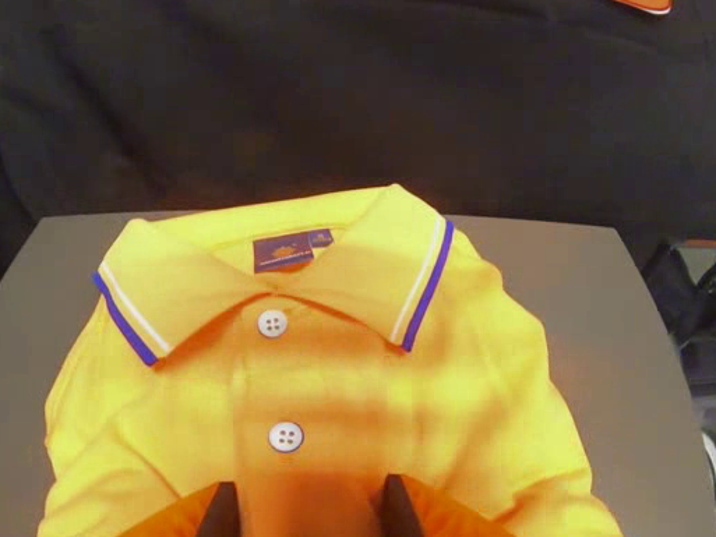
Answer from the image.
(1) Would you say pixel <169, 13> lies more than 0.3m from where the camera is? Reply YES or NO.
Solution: YES
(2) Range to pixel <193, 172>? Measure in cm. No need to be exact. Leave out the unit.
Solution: 65
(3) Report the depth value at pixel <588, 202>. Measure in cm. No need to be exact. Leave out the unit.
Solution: 73
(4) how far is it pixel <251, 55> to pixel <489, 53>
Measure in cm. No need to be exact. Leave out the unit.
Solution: 31
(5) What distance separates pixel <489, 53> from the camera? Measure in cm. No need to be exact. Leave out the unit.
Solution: 52
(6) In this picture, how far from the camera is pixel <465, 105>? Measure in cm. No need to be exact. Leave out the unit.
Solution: 59
